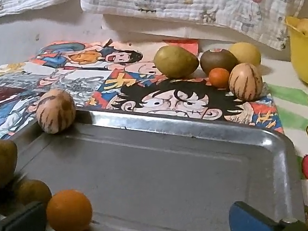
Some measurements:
Measured from the camera, the farther of the striped fruit at (x=55, y=117) and the small brown fruit at (x=33, y=192) is the striped fruit.
The vector from the striped fruit at (x=55, y=117) to the small brown fruit at (x=33, y=192) has a length of 4.9 inches.
The metal tray at (x=173, y=162) has a depth from the camera of 10.8 inches.
